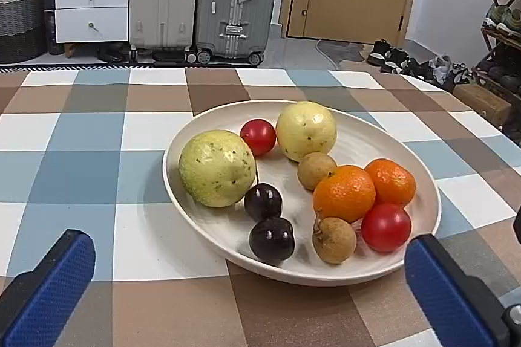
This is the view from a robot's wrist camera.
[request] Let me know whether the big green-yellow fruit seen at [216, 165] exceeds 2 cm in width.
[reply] yes
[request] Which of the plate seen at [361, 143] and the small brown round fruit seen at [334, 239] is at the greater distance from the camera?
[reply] the plate
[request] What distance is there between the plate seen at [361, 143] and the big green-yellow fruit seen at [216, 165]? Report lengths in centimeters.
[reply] ~18.2 cm
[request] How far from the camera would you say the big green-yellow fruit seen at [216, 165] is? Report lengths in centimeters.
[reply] ~25.5 cm
